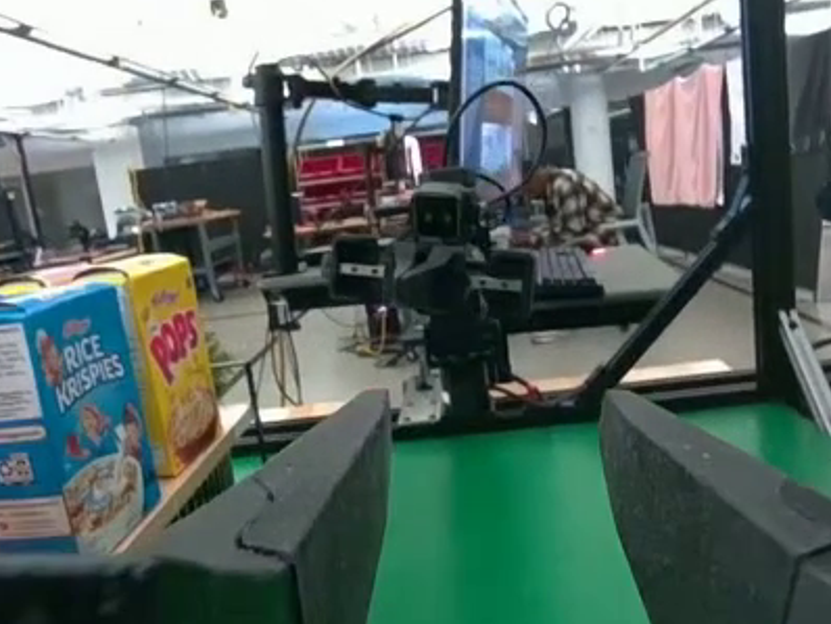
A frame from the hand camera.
### Does reaching the blue cereal box @ (x=42, y=374) mean moving the hand left or right?
left

### Quick check: fingertips to the blue cereal box @ (x=42, y=374), along the approach axis, how far, in millimetres?
159

